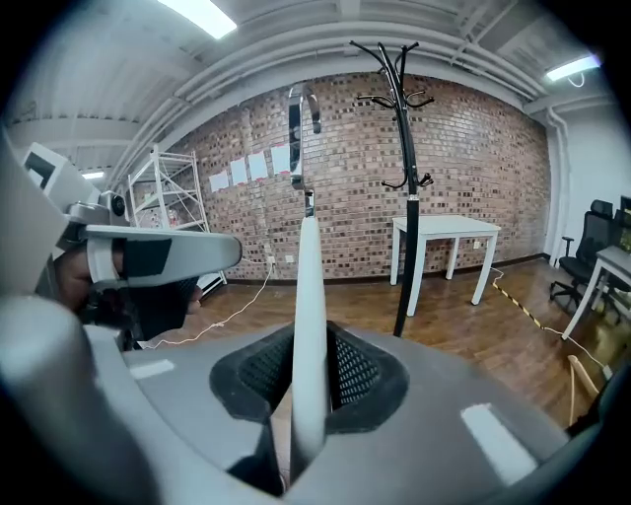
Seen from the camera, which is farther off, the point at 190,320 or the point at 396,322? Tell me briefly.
The point at 190,320 is further away.
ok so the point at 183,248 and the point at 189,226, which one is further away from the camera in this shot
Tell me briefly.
The point at 189,226 is farther.
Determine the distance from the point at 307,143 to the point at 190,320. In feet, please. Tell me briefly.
They're about 7.4 ft apart.
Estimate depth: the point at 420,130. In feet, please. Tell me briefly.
Approximately 3.5 ft.
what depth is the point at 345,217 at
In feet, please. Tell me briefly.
The depth is 4.9 ft.
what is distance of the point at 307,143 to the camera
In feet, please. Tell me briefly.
That's 4.3 ft.
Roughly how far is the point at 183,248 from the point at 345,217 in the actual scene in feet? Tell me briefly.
It's about 4.9 ft.
